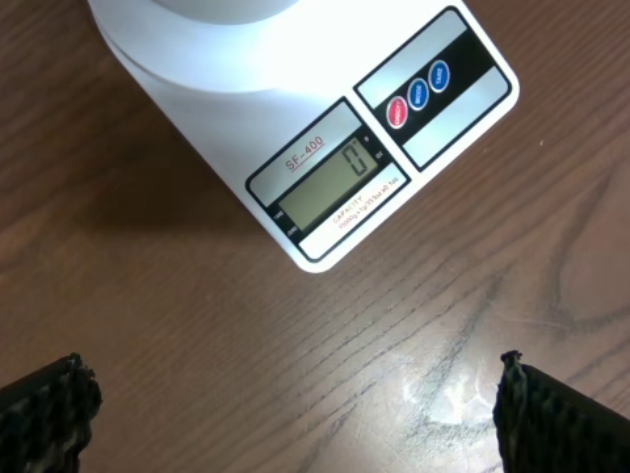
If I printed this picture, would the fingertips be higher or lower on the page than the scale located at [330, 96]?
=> lower
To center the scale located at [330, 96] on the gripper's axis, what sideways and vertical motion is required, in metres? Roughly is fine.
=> 0.02 m to the right, then 0.04 m up
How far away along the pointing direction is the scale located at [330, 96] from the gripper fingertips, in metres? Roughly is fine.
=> ~0.15 m
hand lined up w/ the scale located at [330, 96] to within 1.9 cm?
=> no
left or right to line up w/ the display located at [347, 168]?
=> right
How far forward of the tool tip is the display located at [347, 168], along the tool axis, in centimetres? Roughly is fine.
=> ~14 cm
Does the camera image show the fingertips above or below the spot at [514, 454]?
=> above
